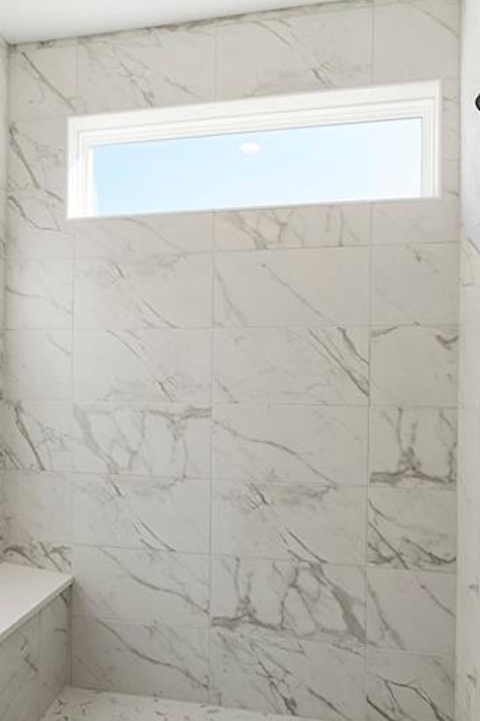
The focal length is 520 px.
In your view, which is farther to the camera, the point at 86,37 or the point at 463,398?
the point at 86,37

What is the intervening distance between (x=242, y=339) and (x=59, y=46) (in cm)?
143

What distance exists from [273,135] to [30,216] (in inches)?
41.3

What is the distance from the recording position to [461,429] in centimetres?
185

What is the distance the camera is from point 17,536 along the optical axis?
6.81ft

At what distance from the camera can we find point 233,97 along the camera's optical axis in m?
2.07

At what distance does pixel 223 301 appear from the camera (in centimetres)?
201

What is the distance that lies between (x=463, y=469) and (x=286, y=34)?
5.60 feet

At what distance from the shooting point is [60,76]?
2.17 m

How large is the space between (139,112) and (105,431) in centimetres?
128

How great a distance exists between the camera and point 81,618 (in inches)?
79.4

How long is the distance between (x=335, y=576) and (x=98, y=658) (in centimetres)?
102

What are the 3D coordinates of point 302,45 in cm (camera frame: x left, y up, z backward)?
(-23, 116, -205)

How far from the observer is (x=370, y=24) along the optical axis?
202 cm

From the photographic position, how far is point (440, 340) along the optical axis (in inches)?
74.9

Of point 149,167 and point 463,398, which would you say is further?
point 149,167

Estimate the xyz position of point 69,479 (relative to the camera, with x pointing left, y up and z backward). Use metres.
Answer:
(0.70, -0.49, -2.05)

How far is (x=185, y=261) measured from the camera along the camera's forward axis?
80.2 inches

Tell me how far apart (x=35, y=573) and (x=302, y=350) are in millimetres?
1387

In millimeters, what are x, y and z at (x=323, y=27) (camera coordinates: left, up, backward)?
(-300, 1215, -2043)
